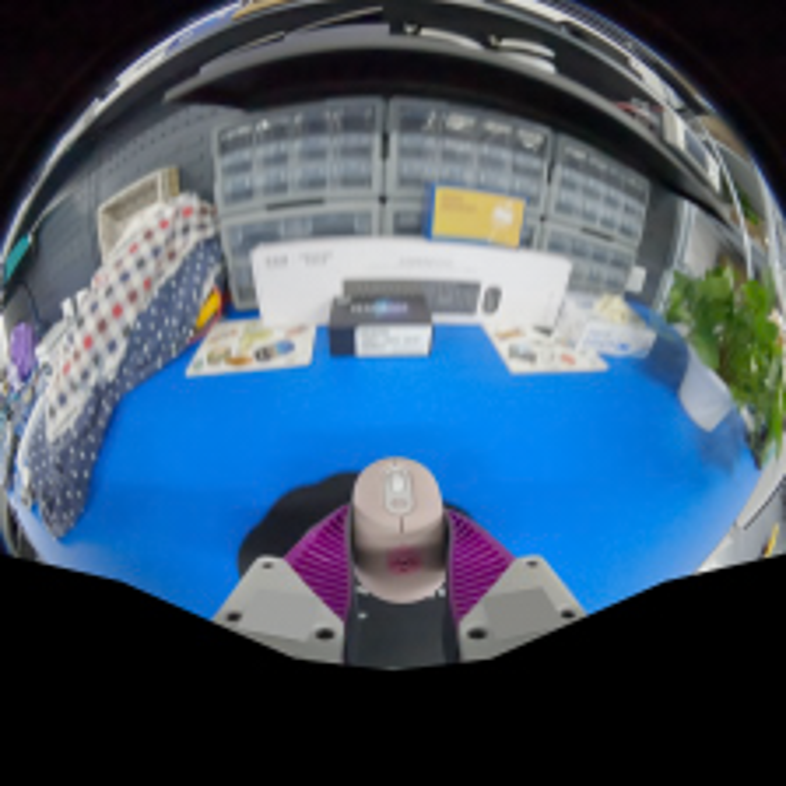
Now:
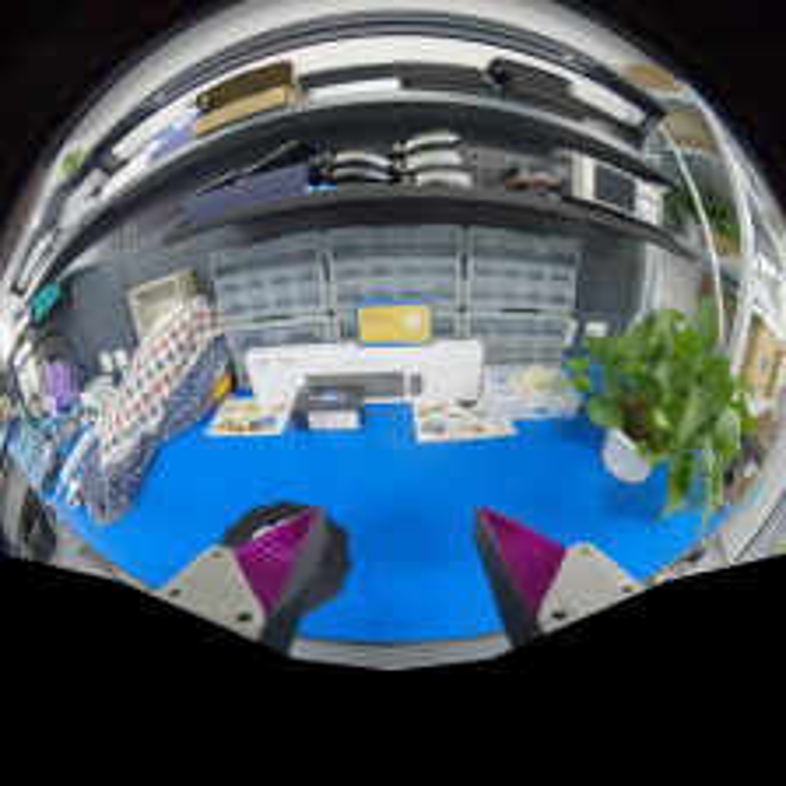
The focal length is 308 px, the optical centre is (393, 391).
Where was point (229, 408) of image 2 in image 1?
[220, 336]
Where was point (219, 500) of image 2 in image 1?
[221, 479]
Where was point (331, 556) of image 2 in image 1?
hidden
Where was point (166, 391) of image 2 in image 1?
[130, 314]
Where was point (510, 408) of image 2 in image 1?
[598, 339]
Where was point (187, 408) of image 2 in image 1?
[160, 338]
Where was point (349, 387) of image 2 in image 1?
[407, 297]
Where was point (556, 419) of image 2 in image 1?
[631, 356]
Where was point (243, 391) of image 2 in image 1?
[239, 312]
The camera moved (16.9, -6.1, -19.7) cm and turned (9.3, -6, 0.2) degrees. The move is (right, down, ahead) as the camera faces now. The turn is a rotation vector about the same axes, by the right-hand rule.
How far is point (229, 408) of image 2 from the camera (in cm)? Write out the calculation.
Same point in image 1: (220, 336)
Lens distortion: too large to triangulate
Depth ≈ 71.5 cm
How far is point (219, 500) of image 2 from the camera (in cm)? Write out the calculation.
Same point in image 1: (221, 479)
Lens distortion: too large to triangulate
Depth ≈ 47.5 cm
